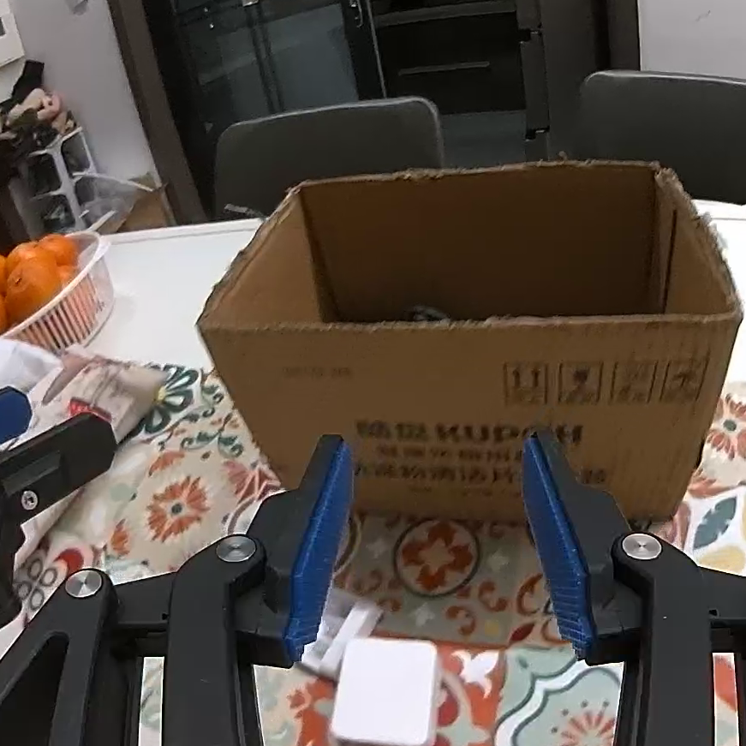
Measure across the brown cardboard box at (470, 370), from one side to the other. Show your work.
True span ≈ 19.8 cm
Edges: (468, 171), (472, 517)
Span in the image = √((472 - 468)² + (517 - 171)²) = 346 px
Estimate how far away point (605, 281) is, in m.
0.334
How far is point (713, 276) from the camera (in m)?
0.203
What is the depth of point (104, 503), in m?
0.319
